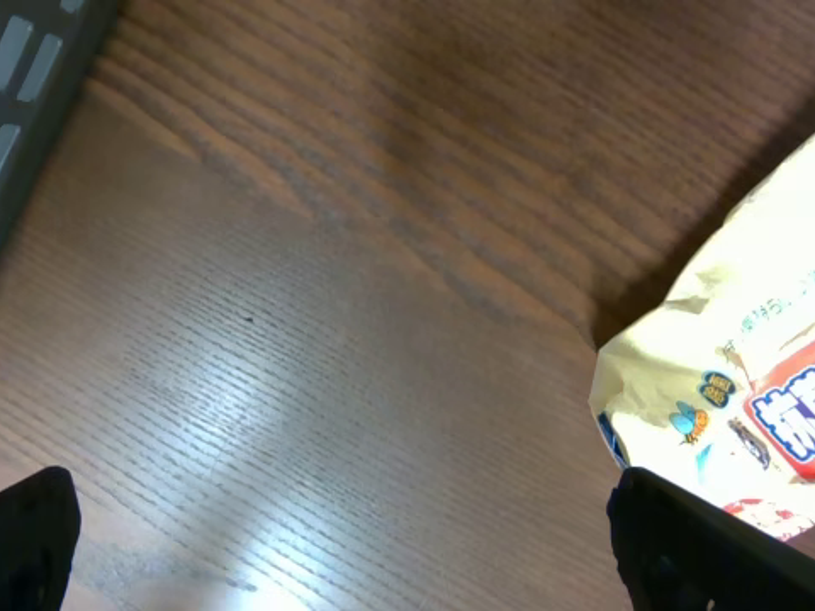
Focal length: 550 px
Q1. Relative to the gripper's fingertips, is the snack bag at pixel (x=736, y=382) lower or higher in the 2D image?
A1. Higher.

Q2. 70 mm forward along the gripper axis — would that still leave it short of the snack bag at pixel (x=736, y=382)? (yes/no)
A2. Yes.

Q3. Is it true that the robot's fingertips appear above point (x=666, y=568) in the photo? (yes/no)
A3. Yes.

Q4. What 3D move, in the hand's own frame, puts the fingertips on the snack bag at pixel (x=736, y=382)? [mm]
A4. Right by 164 mm, down by 54 mm, forward by 117 mm.

